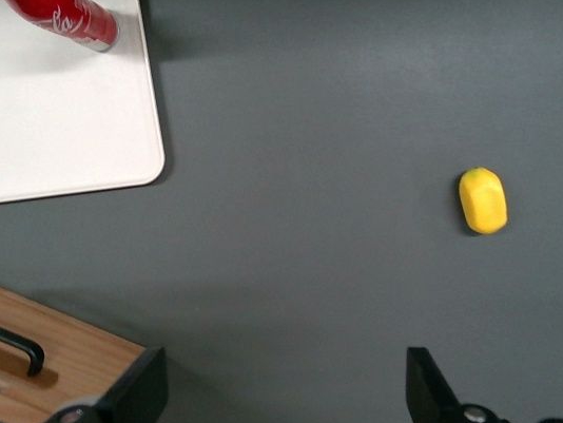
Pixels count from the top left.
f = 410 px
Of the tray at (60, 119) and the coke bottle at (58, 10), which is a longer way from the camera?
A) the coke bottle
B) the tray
B) the tray

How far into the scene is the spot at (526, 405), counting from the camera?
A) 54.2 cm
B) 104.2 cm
A) 54.2 cm

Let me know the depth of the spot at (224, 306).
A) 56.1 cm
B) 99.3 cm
A) 56.1 cm

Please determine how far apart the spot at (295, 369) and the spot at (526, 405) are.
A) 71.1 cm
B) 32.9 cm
B) 32.9 cm

